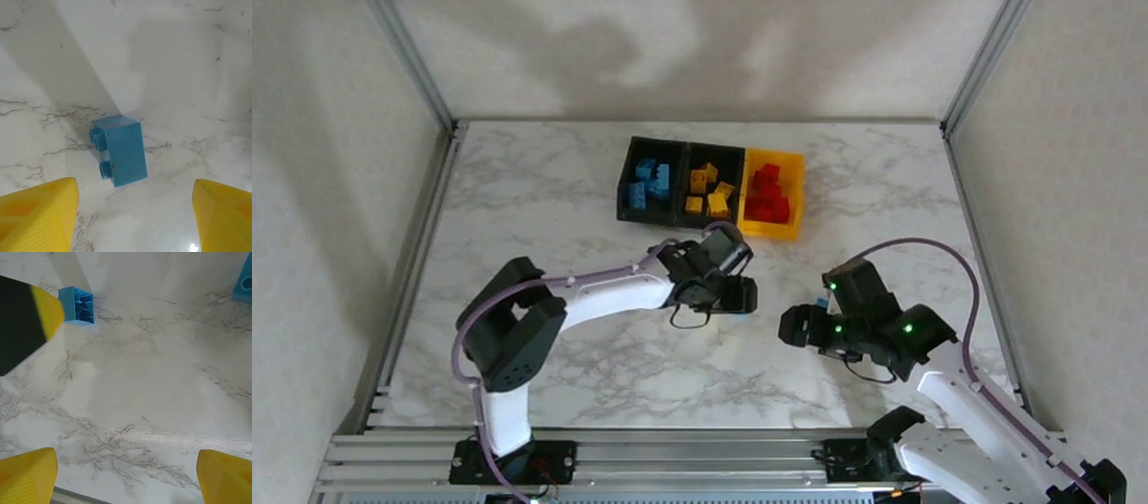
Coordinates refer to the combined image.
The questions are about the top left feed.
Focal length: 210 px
How much higher or lower than the tool line is the small blue studded plastic brick near 120,150, as seen by the wrist camera? In the gripper frame, the vertical correction needed to align with the small blue studded plastic brick near 120,150 is 1.1 centimetres up.
Determine the left-right offset of the small blue studded plastic brick near 120,150 from the fingertips. The sideways correction needed to align the end effector with the small blue studded plastic brick near 120,150 is 0.8 centimetres to the left.
How far into the scene is the small blue studded plastic brick near 120,150, counting from the camera? From where the picture was taken, the small blue studded plastic brick near 120,150 is about 10.4 centimetres away.
